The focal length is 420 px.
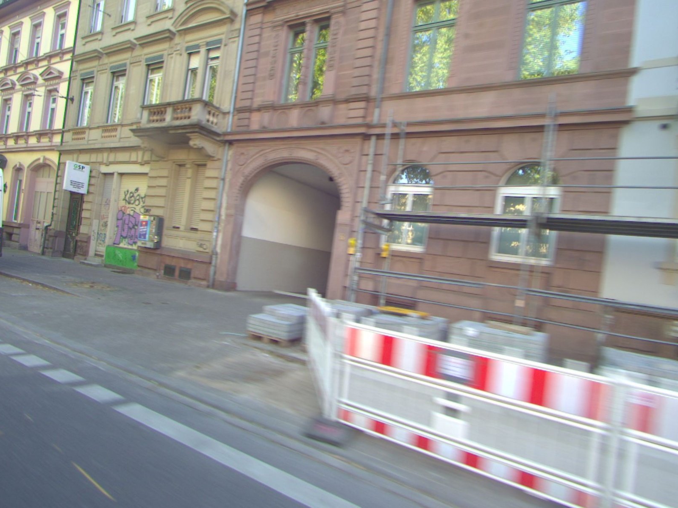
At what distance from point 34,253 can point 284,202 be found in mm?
13689

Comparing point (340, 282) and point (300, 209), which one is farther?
point (300, 209)

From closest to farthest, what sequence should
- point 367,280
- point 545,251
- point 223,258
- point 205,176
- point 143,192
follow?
1. point 545,251
2. point 367,280
3. point 223,258
4. point 205,176
5. point 143,192

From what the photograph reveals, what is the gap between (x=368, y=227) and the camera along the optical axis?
1015cm

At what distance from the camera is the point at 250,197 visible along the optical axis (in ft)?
43.2

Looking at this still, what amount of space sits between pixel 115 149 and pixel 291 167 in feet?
26.2

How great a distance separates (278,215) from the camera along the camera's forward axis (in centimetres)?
1435

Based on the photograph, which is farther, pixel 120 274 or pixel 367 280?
pixel 120 274

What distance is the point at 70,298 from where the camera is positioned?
30.4 ft

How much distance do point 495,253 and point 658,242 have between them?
8.93ft

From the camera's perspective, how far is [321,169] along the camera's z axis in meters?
11.1

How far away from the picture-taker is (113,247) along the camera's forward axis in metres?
15.9

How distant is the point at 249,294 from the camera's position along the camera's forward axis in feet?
41.7

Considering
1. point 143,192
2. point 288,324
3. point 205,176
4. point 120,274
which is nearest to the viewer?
point 288,324

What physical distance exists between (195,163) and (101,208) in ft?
19.6

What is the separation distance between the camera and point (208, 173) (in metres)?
13.1

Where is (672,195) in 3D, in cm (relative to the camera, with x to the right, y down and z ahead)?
(574, -96, 722)

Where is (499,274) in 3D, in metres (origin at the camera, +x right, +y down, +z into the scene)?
(3.33, 0.40, 8.65)

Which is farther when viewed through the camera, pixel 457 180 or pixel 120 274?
pixel 120 274

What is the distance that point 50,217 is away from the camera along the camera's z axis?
1885 cm

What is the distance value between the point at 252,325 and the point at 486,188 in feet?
16.0

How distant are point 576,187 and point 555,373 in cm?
338

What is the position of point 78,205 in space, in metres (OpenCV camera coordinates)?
(-11.30, -2.04, 18.15)
